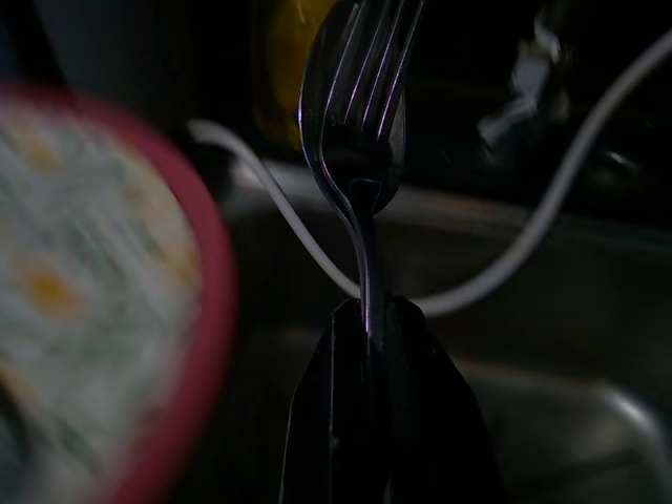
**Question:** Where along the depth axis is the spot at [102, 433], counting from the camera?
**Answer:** 115 millimetres

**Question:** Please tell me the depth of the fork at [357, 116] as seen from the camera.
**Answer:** 130 millimetres

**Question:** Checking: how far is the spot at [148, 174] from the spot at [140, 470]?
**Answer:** 105 millimetres

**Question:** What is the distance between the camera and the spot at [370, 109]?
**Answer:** 130 millimetres

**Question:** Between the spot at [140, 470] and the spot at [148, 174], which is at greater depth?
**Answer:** The spot at [148, 174]

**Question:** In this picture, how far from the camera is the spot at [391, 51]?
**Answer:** 128 millimetres

